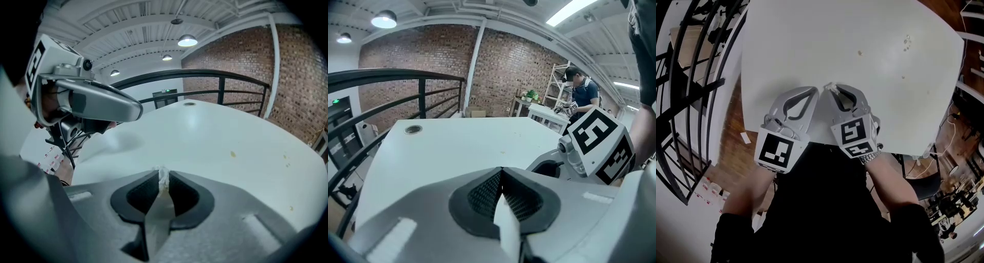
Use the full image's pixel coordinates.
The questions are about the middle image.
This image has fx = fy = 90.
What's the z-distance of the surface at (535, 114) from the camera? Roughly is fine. 1.1 metres.
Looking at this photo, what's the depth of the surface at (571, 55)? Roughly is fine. 1.6 metres.
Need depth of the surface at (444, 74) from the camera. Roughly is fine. 1.1 metres.
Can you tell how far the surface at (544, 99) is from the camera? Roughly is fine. 2.3 metres.
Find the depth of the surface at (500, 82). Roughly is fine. 2.1 metres.
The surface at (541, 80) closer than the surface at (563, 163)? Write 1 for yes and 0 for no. 0
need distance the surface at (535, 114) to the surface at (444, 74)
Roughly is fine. 1.3 metres.
